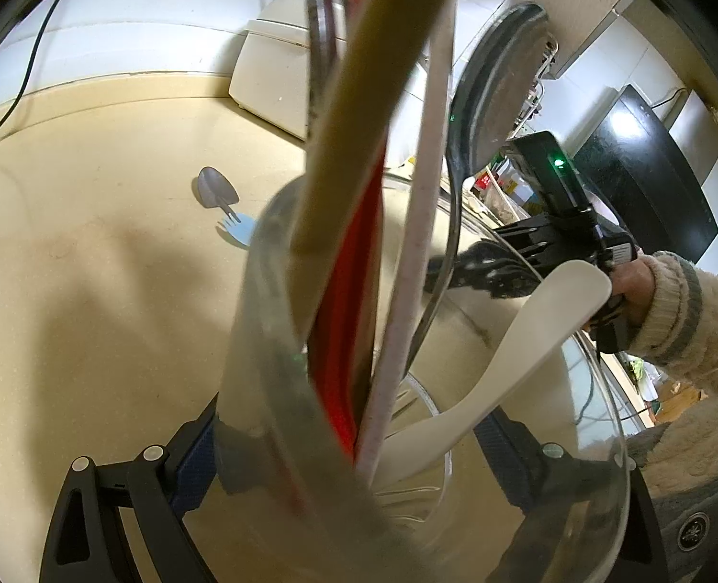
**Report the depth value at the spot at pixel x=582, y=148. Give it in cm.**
100.4 cm

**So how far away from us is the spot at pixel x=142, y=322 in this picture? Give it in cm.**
10.9 cm

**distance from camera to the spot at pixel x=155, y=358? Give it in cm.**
10.2 cm

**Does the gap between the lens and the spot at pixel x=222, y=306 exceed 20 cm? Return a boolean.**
false

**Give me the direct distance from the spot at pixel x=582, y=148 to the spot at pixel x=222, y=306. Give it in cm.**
161.1 cm

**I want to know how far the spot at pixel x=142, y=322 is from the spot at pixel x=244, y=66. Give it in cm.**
41.4 cm

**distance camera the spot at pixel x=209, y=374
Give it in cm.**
11.3 cm

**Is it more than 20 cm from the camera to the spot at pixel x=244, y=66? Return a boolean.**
true

